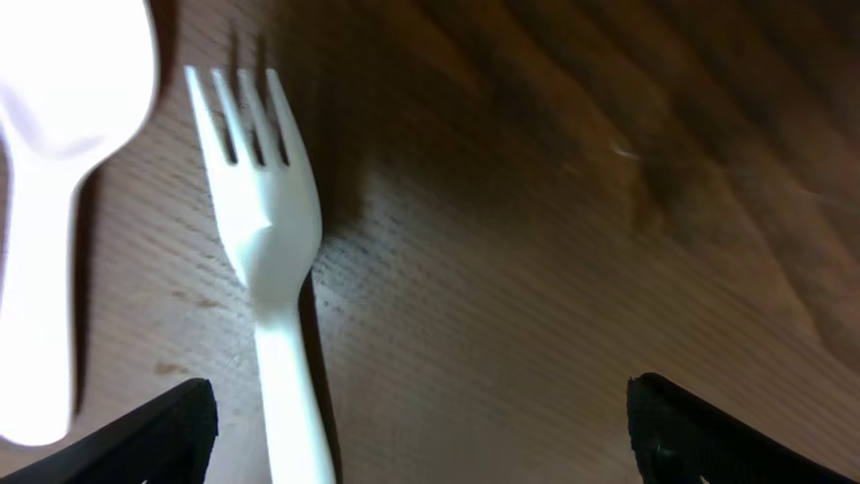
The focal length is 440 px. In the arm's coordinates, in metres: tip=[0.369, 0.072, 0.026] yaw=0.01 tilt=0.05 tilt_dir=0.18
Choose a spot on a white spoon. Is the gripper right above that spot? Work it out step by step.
White spoon: pixel (78, 69)
Where the gripper would land: (424, 303)
Gap right in the picture ≈ -0.075 m
Gap up in the picture ≈ 0.065 m
Picture right, in the arm's axes = (cos(yaw), sin(yaw)) = (cos(0.01), sin(0.01)) = (1.000, 0.010)
Picture up, in the arm's axes = (-sin(yaw), cos(yaw)) = (-0.010, 1.000)
Move = gap right · picture right + gap up · picture up = -0.075 · (1.000, 0.010) + 0.065 · (-0.010, 1.000) = (-0.076, 0.064) m
Goal = tip + move = (0.369, 0.072) + (-0.076, 0.064) = (0.293, 0.136) m
Length of the move = √((-0.076)² + 0.064²) = 0.099 m
Lined up (within 0.02 m)? 0.099 ≥ 0.02, so no
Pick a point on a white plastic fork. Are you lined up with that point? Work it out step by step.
White plastic fork: pixel (264, 192)
Where the gripper would land: (424, 303)
Gap right in the picture ≈ -0.039 m
Gap up in the picture ≈ 0.036 m
Picture right, in the arm's axes = (cos(yaw), sin(yaw)) = (cos(0.01), sin(0.01)) = (1.000, 0.010)
Picture up, in the arm's axes = (-sin(yaw), cos(yaw)) = (-0.010, 1.000)
Move = gap right · picture right + gap up · picture up = -0.039 · (1.000, 0.010) + 0.036 · (-0.010, 1.000) = (-0.039, 0.036) m
Goal = tip + move = (0.369, 0.072) + (-0.039, 0.036) = (0.330, 0.108) m
Length of the move = √((-0.039)² + 0.036²) = 0.053 m
Lined up (within 0.02 m)? 0.053 ≥ 0.02, so no
